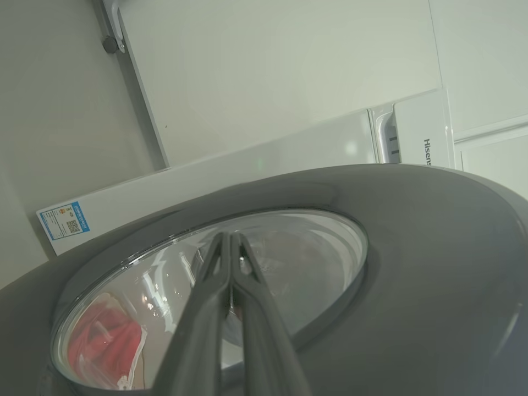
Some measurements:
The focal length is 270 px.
Operator: When you look at this photo, can you tell me which of the two, the white washing machine or the blue label, is positioned farther away from the camera that took it?
Robot: The blue label
Operator: I need the width of the blue label. (in millimeters)
Robot: 64 millimetres
